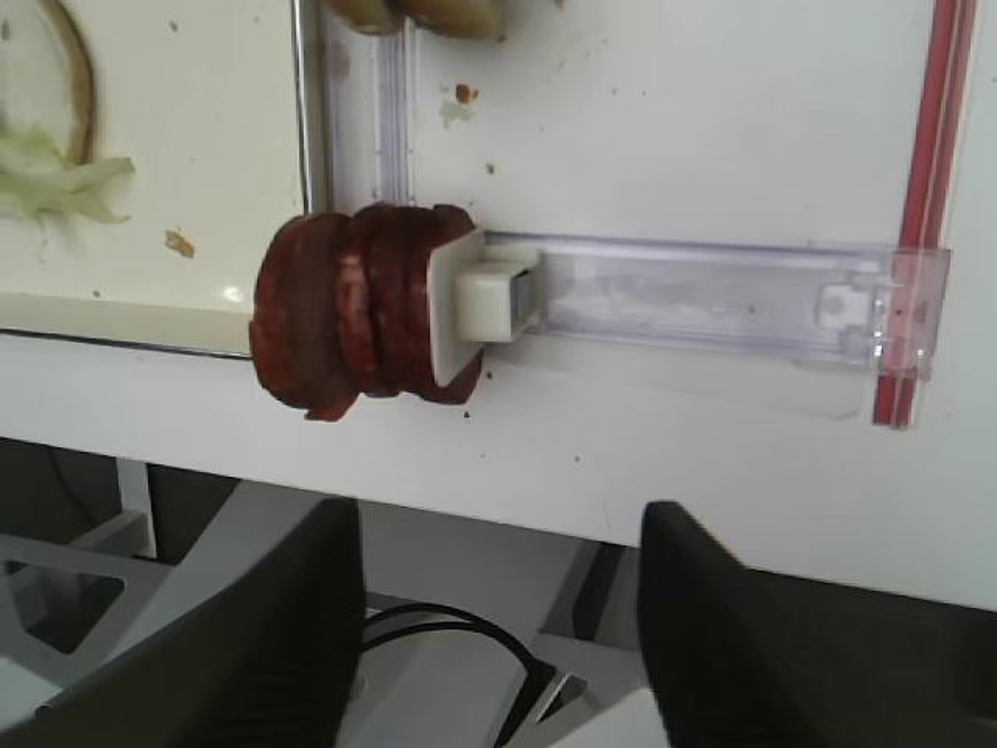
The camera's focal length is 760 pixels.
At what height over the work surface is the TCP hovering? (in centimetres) 14.4 centimetres.
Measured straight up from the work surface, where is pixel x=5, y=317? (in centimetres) 1.8 centimetres.
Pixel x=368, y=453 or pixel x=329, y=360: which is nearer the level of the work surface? Pixel x=368, y=453.
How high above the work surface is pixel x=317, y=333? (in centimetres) 6.6 centimetres.
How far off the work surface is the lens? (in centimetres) 24.5 centimetres.
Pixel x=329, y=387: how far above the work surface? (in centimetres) 6.1 centimetres.
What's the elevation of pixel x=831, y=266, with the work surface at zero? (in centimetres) 0.0 centimetres.
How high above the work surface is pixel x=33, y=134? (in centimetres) 1.6 centimetres.
